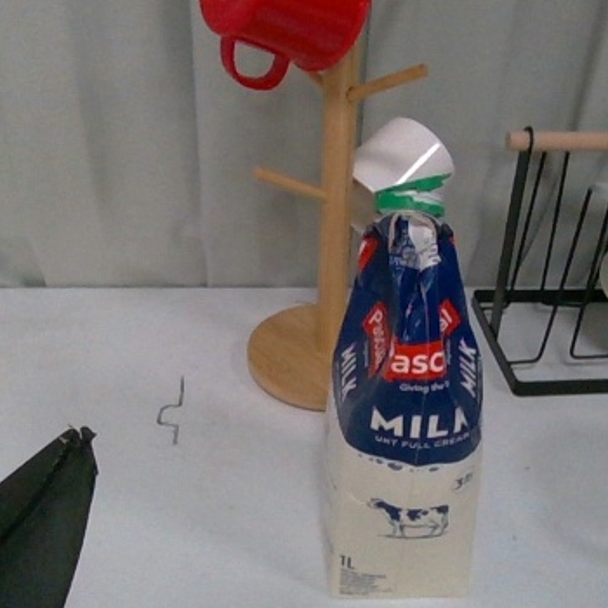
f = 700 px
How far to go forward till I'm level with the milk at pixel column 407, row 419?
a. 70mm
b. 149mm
b
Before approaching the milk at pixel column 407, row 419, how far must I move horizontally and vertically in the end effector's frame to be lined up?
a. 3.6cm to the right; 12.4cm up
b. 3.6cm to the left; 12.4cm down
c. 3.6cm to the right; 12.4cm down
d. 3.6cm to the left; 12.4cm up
c
